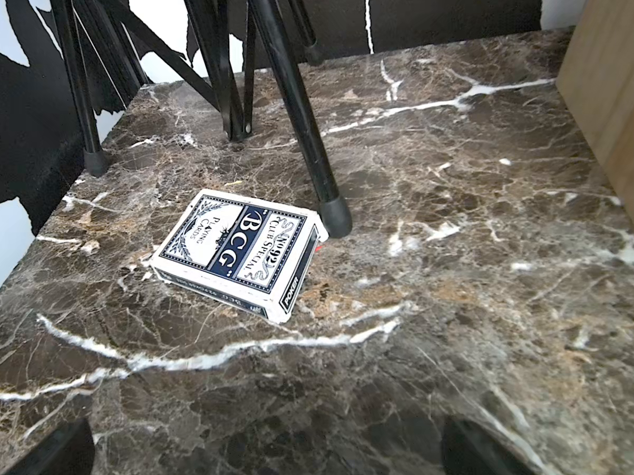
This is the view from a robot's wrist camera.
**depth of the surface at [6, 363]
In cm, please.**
19.3 cm.

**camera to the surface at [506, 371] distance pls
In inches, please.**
6.7 in.

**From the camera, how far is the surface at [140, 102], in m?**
0.386 m.

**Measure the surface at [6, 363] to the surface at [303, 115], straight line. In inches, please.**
8.9 in.

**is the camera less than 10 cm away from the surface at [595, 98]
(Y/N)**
N.

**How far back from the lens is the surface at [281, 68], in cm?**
17.9 cm.

